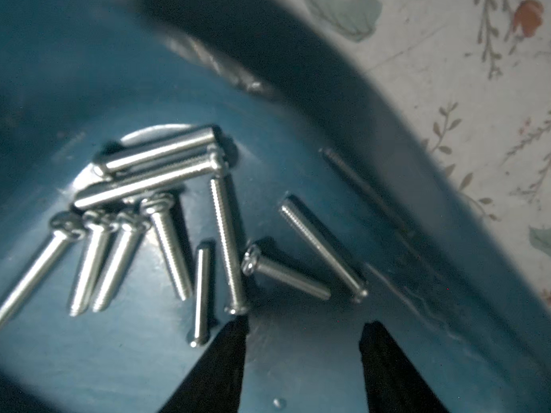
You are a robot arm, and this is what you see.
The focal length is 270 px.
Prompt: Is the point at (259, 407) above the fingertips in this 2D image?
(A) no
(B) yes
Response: A

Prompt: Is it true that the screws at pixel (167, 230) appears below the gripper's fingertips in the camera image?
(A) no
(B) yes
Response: A

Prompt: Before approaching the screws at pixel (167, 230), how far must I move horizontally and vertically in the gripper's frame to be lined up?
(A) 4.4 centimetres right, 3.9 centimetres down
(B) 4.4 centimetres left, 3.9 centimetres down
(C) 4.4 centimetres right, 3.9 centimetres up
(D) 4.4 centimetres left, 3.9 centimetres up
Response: D

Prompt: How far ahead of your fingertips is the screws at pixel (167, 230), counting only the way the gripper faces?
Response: 0.5 centimetres

